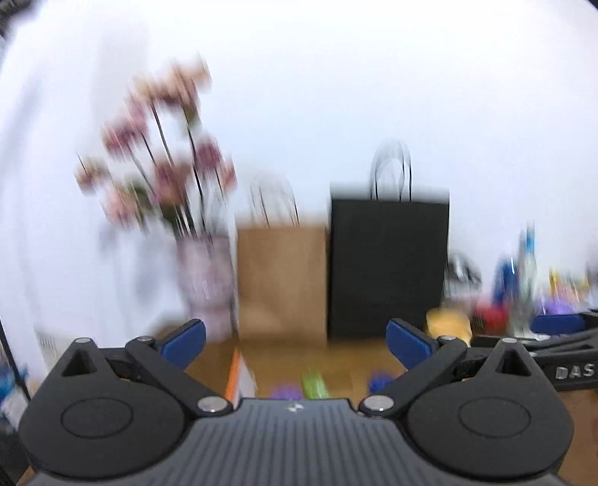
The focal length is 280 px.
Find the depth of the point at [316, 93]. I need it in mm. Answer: That's 611 millimeters.
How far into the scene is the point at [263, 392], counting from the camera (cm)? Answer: Roughly 42.3 centimeters from the viewpoint.
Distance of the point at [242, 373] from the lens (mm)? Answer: Its depth is about 399 millimeters.
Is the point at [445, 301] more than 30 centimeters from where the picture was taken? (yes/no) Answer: Yes
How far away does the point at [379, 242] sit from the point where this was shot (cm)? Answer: Around 56.2 centimeters.
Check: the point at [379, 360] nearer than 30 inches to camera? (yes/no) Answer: Yes
